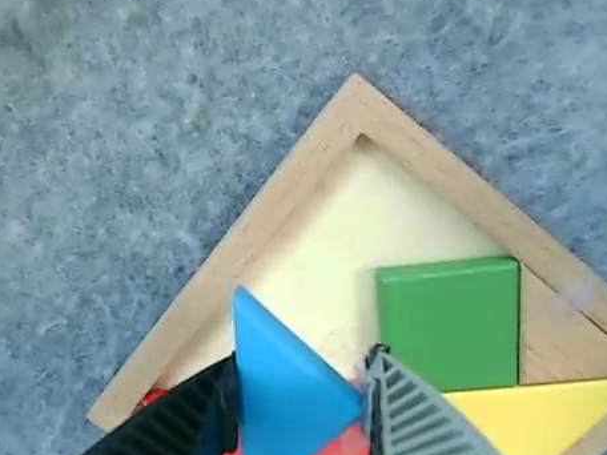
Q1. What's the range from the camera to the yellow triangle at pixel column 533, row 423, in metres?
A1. approximately 0.165 m

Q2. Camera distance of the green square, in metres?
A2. approximately 0.156 m

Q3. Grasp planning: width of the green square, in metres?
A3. approximately 0.035 m

